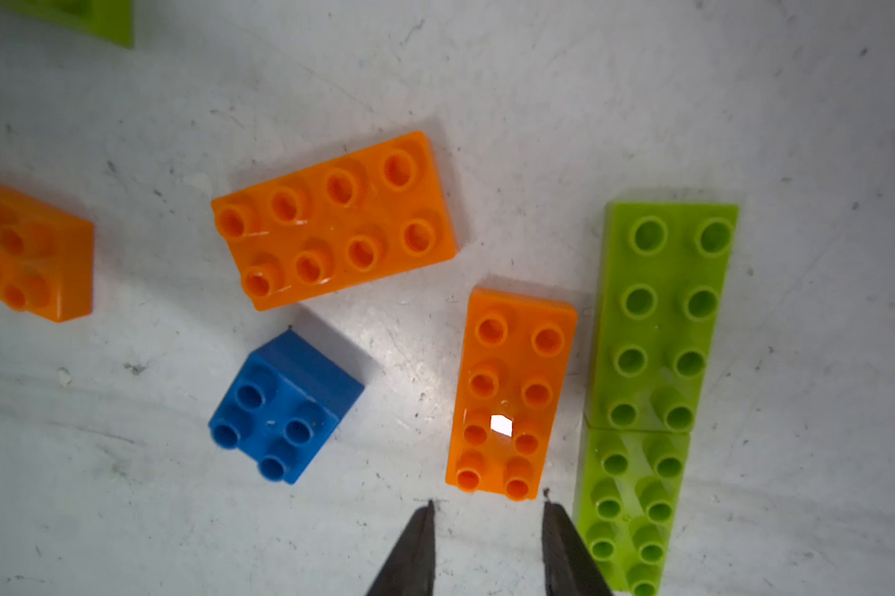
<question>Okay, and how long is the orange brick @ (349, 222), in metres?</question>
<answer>Roughly 0.064 metres</answer>
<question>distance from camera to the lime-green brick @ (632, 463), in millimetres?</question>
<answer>Roughly 116 millimetres</answer>
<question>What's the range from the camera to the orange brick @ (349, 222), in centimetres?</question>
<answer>Roughly 10.1 centimetres</answer>
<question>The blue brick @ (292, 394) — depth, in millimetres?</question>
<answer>Roughly 107 millimetres</answer>
